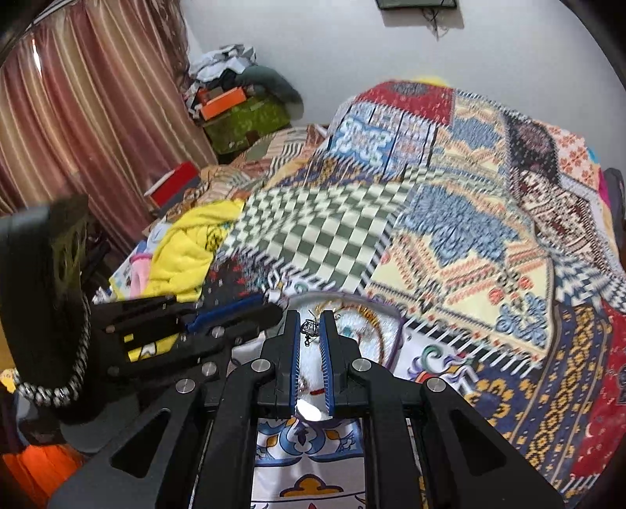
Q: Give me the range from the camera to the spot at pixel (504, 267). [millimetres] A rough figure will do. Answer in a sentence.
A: Measured from the camera, the spot at pixel (504, 267) is 152mm away.
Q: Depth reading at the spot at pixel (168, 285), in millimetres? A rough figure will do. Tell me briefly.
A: The spot at pixel (168, 285) is at a depth of 404mm.
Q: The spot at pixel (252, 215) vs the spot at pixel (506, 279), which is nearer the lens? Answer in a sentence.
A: From the camera's viewpoint, the closer of the spot at pixel (252, 215) and the spot at pixel (506, 279) is the spot at pixel (506, 279).
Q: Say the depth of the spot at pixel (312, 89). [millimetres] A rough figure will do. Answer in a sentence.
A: Along the camera's viewing axis, the spot at pixel (312, 89) is 1298mm out.
